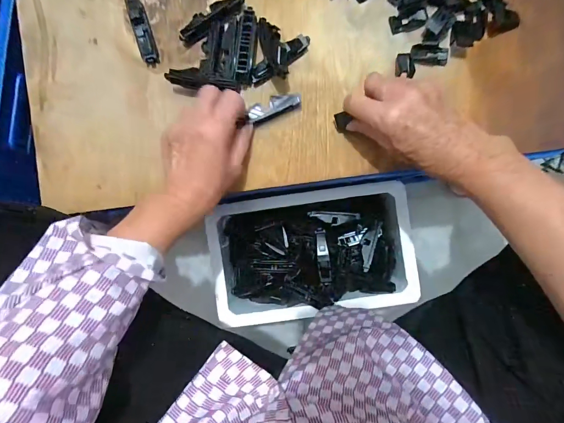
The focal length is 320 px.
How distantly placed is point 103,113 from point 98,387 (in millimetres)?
286

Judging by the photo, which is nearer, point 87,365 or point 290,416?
point 87,365

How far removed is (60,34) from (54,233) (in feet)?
0.857

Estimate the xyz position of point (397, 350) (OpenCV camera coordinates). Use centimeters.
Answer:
(12.0, 14.5, 33.6)

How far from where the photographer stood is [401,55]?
0.363m

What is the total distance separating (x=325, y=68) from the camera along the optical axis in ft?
1.220

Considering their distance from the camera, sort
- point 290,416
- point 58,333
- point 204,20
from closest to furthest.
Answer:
point 58,333 < point 290,416 < point 204,20

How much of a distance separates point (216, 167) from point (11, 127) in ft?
1.021

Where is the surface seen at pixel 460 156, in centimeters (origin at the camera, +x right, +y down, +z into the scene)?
(15.6, -4.8, 28.0)

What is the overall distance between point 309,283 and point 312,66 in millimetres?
301

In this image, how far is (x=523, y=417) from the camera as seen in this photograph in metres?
0.685

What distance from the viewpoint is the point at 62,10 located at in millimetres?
371

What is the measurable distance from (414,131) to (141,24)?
31.3 cm

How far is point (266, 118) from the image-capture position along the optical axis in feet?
1.214

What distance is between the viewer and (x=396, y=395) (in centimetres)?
30.8

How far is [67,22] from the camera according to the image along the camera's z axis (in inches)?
14.66

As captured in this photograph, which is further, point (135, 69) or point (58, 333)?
point (135, 69)

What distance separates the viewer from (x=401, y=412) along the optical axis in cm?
30.1

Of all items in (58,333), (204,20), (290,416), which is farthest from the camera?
(204,20)

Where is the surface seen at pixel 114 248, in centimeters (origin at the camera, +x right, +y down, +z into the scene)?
(-13.3, 2.9, 25.5)

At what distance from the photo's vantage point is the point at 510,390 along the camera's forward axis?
712 mm

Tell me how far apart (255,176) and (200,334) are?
0.207 meters
